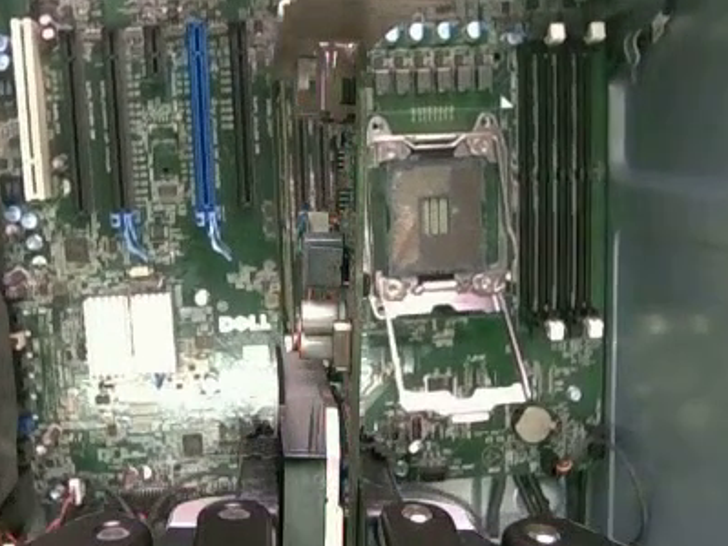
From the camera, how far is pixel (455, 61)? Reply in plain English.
The camera is 0.363 metres from pixel (455, 61).
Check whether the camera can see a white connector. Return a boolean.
True
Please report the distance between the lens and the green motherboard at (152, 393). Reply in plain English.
Somewhere near 0.367 metres.
